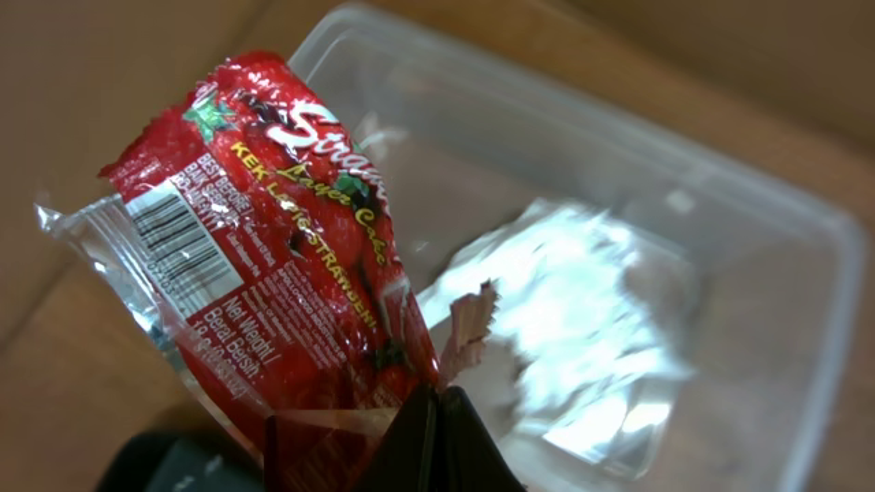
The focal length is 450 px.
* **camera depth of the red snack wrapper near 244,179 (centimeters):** 11.8
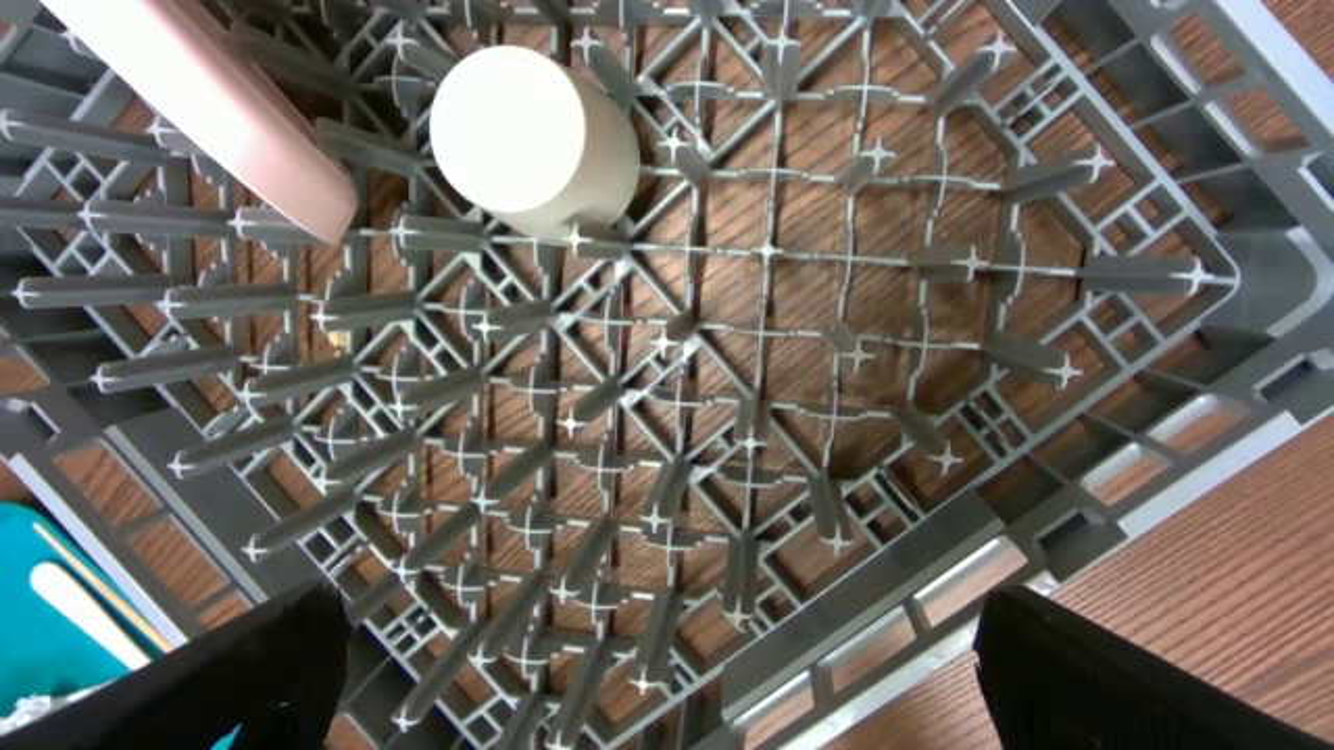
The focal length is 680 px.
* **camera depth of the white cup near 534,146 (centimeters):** 23.9
